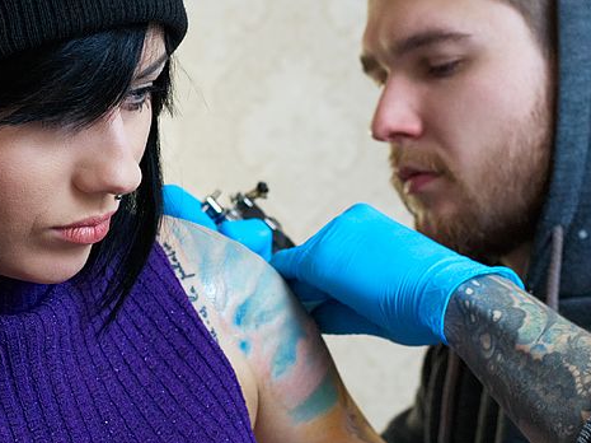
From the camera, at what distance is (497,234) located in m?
1.70

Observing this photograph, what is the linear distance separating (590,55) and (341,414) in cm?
70

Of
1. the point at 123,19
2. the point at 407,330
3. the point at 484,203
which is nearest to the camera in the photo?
the point at 123,19

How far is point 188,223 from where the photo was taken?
1247 millimetres

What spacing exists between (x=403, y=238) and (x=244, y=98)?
1217 millimetres

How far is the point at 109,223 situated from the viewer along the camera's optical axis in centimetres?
102

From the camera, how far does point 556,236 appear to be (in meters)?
1.63

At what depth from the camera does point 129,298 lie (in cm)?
113

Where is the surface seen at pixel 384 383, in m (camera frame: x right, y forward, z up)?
(0.20, 2.55, -0.36)

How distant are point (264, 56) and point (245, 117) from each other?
14 cm

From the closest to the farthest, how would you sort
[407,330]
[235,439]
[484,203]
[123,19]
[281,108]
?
[123,19] → [235,439] → [407,330] → [484,203] → [281,108]

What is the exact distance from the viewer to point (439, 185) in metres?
1.73

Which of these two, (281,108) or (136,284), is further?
(281,108)

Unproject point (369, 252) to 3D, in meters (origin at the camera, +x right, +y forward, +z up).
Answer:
(0.08, 1.30, -0.04)

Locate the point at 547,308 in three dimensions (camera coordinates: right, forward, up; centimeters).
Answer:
(27, 125, -9)

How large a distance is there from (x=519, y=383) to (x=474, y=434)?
1.90 ft

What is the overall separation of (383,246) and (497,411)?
0.48m

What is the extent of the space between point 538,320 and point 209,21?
1.44m

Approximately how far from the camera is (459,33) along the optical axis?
1.68 metres

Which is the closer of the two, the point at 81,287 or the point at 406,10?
the point at 81,287

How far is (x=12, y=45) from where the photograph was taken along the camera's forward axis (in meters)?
0.86

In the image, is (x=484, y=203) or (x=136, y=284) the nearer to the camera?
(x=136, y=284)

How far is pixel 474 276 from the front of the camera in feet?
4.15
